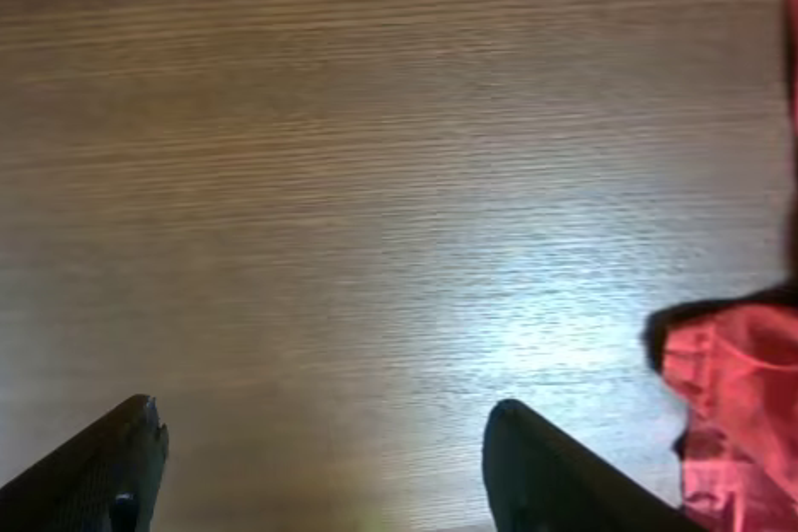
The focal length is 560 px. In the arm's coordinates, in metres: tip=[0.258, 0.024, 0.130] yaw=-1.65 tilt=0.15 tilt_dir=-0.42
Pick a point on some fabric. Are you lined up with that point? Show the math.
Fabric: at (768, 364)
Going straight down, the gripper lands at: (307, 211)
Offset right in the picture ~ 0.199 m
Offset up in the picture ~ -0.065 m
Picture right, in the arm's axes = (cos(yaw), sin(yaw)) = (cos(-1.65), sin(-1.65)) = (-0.079, -0.997)
Picture up, in the arm's axes = (-sin(yaw), cos(yaw)) = (0.997, -0.079)
Move = offset right * picture right + offset up * picture up = 0.199 * (-0.079, -0.997) + (-0.065) * (0.997, -0.079) = (-0.081, -0.193) m
Goal = tip + move = (0.258, 0.024) + (-0.081, -0.193) = (0.177, -0.169) m
Distance to move = sqrt((-0.081)**2 + (-0.193)**2) = 0.209 m
Lined up (within 0.02 m)? 0.209 >= 0.02, so no
